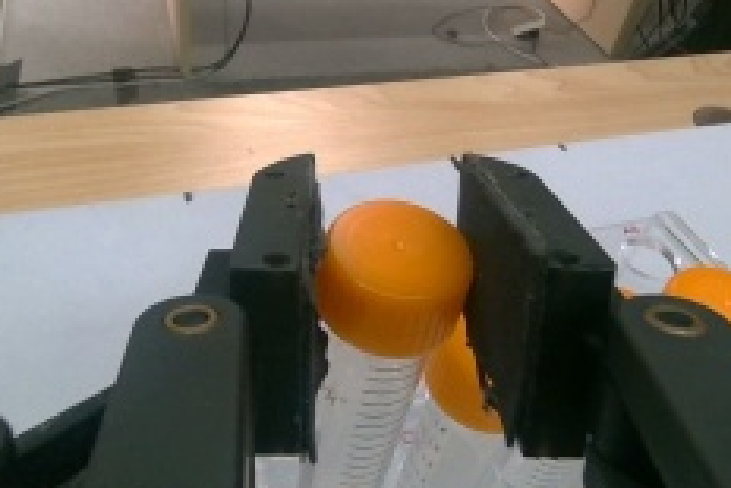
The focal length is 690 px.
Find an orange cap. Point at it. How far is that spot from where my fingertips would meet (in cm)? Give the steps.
Where the fingertips would meet: pixel (378, 216), depth ≈ 11.2 cm
Orange cap: pixel (395, 269), depth ≈ 9.7 cm
Forward = object depth − fingertip depth = 9.7 − 11.2 = -1.5 cm
Right of the fingertips ≈ 0.1 cm
Down from the fingertips ≈ 0.7 cm
Straight-line distance = √(forward² + right² + down²) = √((-1.5)² + 0.1² + 0.7²) = 1.7 cm
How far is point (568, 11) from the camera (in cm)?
202.4
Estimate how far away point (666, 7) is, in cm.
175.2
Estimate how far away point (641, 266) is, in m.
0.205
